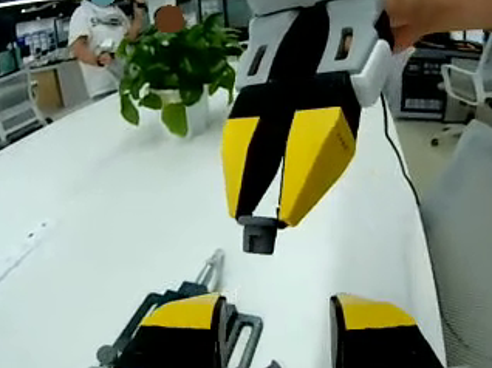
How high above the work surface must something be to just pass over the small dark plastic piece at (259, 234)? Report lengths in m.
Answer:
roughly 0.211 m
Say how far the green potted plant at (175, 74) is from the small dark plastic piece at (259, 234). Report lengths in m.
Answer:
roughly 0.667 m
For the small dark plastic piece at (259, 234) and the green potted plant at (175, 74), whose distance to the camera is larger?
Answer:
the green potted plant
